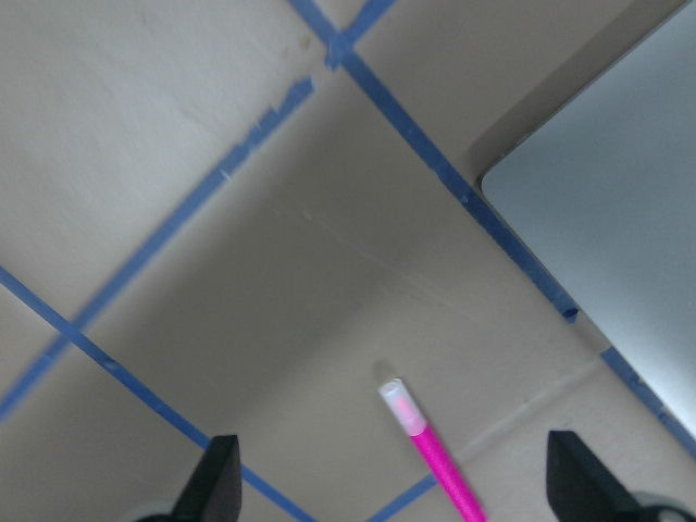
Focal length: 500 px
viewer distance to pixel [504, 48]: 28 centimeters
camera proximity pixel [330, 57] vs pixel [488, 324]: pixel [330, 57]
estimated depth of pixel [473, 148]: 30 centimeters
